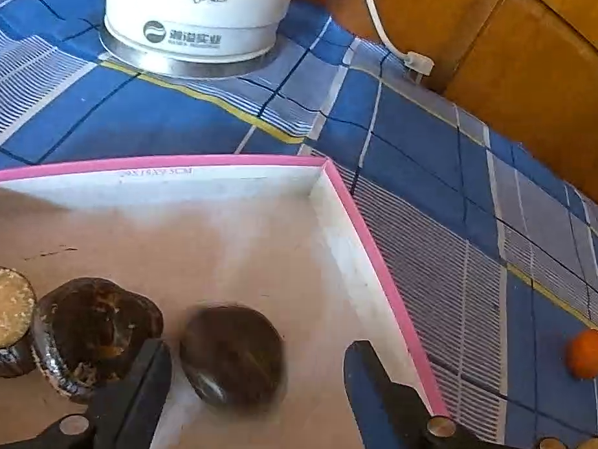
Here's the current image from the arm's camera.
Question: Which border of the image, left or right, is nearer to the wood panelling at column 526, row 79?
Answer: Right

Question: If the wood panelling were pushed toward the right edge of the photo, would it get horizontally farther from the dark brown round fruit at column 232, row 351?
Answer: Yes

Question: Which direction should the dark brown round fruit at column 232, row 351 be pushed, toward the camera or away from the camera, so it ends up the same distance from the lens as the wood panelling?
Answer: Away from the camera

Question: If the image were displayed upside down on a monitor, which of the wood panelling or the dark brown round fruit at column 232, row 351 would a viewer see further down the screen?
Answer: The wood panelling

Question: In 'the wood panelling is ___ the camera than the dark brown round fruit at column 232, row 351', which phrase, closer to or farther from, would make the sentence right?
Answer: Farther from

